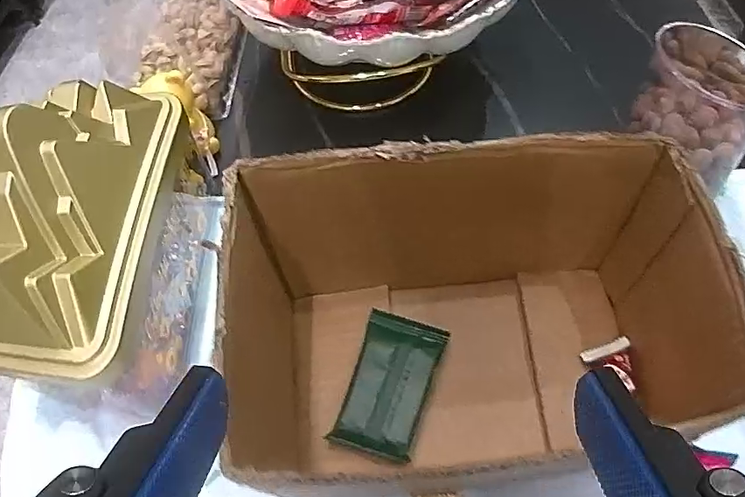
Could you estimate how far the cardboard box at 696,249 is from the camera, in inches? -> 9.9 in.
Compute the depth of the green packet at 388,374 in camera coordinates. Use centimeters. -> 32.6 cm.
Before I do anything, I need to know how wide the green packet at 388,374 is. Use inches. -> 1.9 in.
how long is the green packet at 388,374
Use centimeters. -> 8.9 cm.
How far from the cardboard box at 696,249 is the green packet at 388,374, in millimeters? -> 195 mm.
